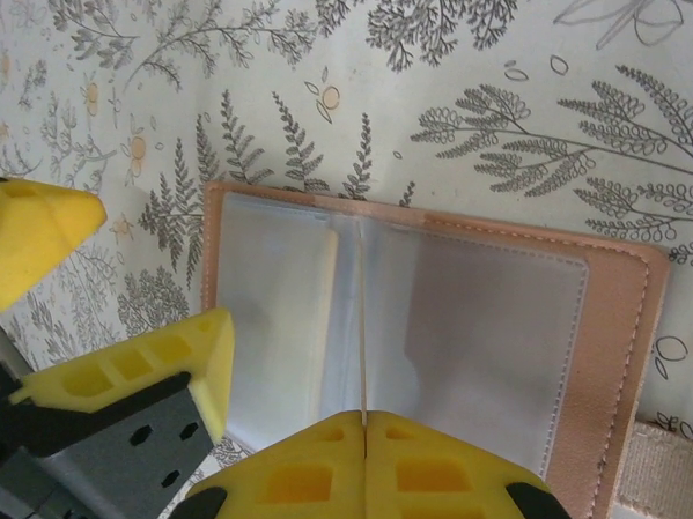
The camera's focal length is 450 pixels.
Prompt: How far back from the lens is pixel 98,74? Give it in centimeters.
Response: 24.9cm, roughly.

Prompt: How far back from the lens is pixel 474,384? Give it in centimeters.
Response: 12.4cm, roughly.

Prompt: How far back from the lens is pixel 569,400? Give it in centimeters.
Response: 10.9cm, roughly.

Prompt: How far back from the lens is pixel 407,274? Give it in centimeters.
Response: 13.6cm, roughly.

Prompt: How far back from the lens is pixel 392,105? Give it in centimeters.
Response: 13.7cm, roughly.

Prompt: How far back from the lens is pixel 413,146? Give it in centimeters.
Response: 13.4cm, roughly.

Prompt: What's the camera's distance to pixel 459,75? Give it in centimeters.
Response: 12.4cm or so.

